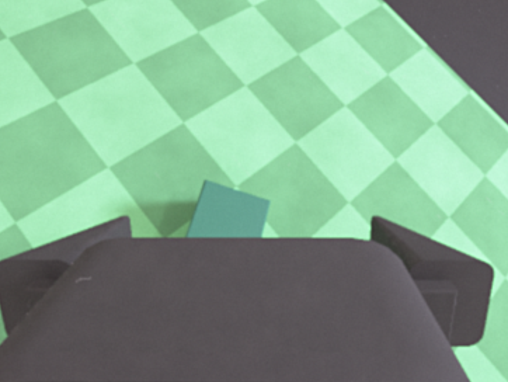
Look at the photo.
Hey, is the surface at (87,47) within 14 inches of your fingertips right now?
A: Yes
B: No
A
What's the sideways correction so the jaws line up with the block?
left 0.6 inches
side-to-side offset of the surface at (379,135) from fingertips
A: left 3.8 inches
B: right 3.8 inches
B
